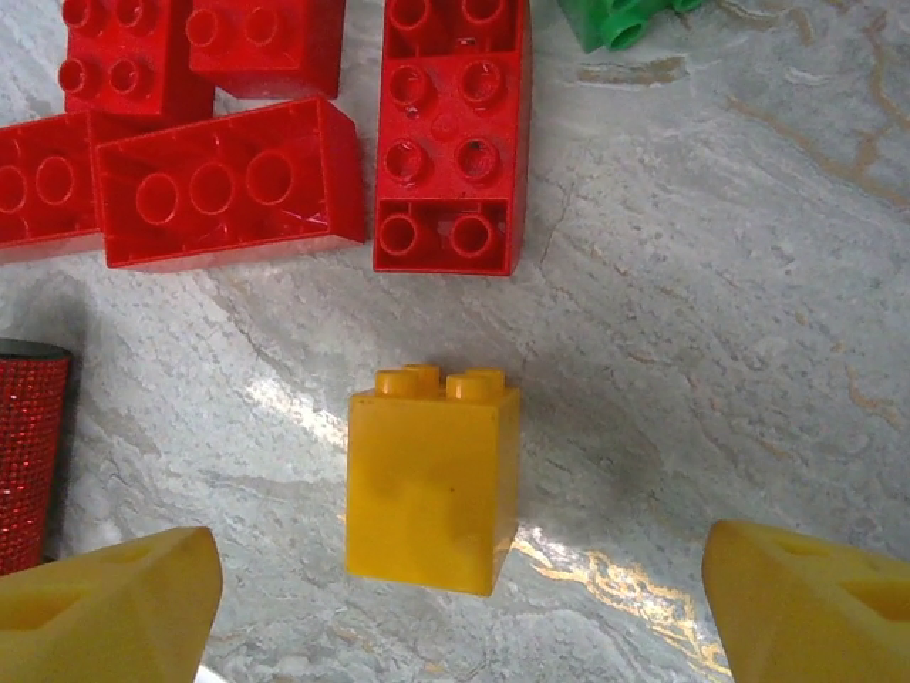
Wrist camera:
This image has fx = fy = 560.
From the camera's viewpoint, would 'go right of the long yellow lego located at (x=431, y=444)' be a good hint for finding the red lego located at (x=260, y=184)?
no

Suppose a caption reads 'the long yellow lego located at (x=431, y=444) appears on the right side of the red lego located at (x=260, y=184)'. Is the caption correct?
yes

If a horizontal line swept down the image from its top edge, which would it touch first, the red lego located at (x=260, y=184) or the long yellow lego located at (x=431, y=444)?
the red lego

